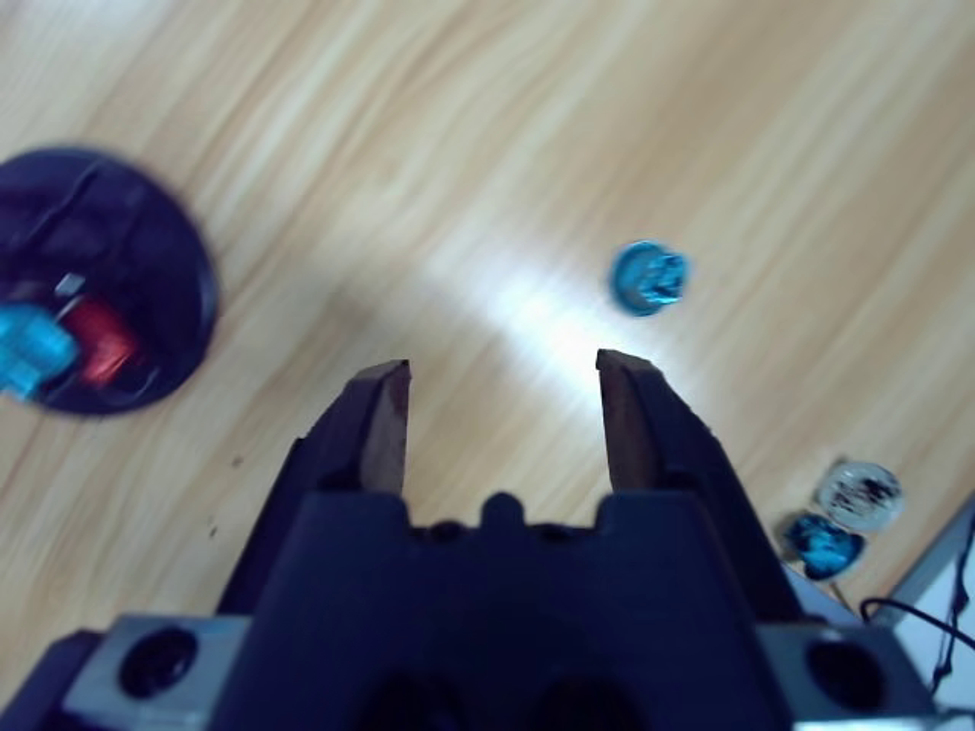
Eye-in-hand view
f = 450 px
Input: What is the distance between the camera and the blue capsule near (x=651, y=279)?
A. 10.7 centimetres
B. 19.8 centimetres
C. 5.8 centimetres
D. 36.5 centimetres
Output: B
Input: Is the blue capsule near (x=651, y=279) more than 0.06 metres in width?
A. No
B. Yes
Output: A
